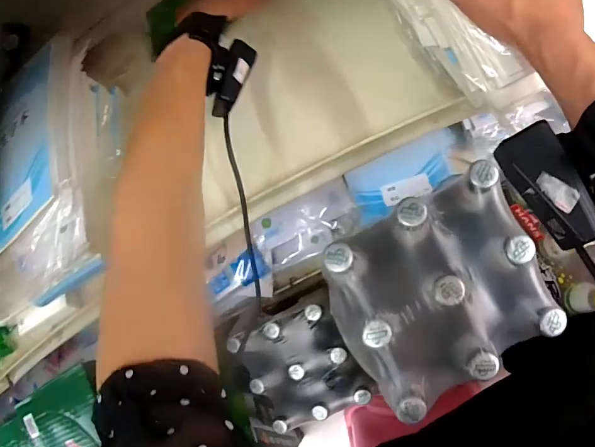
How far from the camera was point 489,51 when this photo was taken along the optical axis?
213mm

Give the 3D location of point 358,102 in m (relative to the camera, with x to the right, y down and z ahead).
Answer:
(0.055, -0.118, 0.366)

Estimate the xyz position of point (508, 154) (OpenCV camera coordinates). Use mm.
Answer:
(106, -37, 176)

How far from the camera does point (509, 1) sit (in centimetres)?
17.6

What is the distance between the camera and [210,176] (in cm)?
38.0

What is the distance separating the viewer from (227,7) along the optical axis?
393 mm

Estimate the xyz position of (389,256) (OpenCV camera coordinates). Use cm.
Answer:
(8.7, 3.1, 36.0)

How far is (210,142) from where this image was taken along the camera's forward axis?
15.29 inches

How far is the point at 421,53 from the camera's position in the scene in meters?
0.35

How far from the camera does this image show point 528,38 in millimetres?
174

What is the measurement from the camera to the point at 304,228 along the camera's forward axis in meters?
0.63

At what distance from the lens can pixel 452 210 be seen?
1.050 ft
